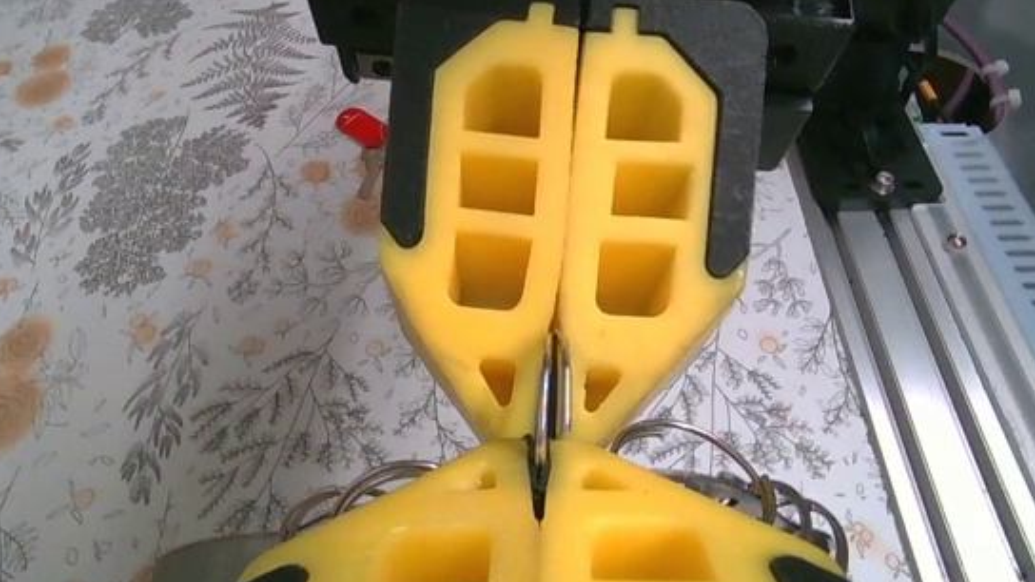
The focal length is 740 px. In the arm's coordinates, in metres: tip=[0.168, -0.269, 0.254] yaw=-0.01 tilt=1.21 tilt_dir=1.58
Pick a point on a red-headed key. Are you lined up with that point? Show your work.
Red-headed key: at (354, 126)
Where the gripper would land if lowered vertically: below the image
Offset right in the image ≈ -0.133 m
Offset up in the image ≈ 0.345 m
Image right, in the arm's axes = (cos(yaw), sin(yaw)) = (cos(-0.01), sin(-0.01)) = (1.000, -0.010)
Image up, in the arm's axes = (-sin(yaw), cos(yaw)) = (0.010, 1.000)
Move = offset right * image right + offset up * image up = -0.133 * (1.000, -0.010) + 0.345 * (0.010, 1.000) = (-0.130, 0.346) m
Goal = tip + move = (0.168, -0.269) + (-0.130, 0.346) = (0.038, 0.077) m
Length of the move = sqrt((-0.130)^2 + 0.346^2) = 0.370 m
Lined up (within 0.02 m)? 0.370 >= 0.02, so no
